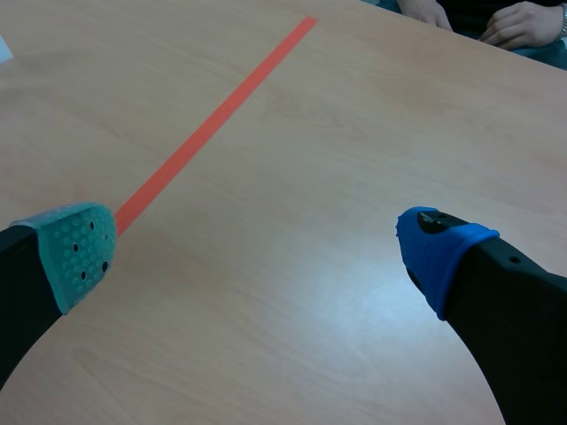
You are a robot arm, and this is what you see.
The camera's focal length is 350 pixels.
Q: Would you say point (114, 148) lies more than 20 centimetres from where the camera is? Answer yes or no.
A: Yes.
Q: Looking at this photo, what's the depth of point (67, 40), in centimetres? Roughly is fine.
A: 45 centimetres.
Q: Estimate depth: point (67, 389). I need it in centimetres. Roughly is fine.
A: 25 centimetres.
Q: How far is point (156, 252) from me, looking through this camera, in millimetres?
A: 313 millimetres.
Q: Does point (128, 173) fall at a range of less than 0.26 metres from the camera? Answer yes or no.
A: No.
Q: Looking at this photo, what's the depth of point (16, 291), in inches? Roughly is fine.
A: 3 inches.
